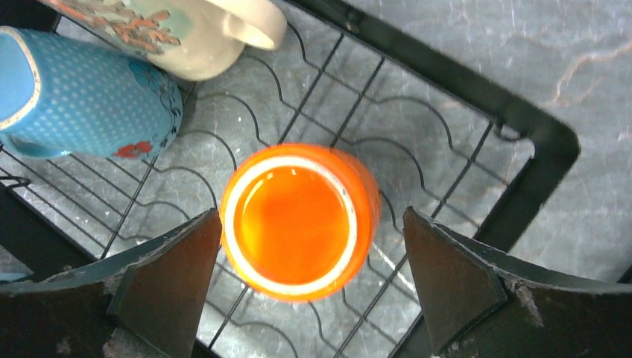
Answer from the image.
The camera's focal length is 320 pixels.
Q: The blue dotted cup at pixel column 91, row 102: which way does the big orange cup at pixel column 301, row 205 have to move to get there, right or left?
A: left
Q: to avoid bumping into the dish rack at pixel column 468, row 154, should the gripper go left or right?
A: left
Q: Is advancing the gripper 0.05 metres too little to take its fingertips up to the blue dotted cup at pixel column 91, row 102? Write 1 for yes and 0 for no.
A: 1
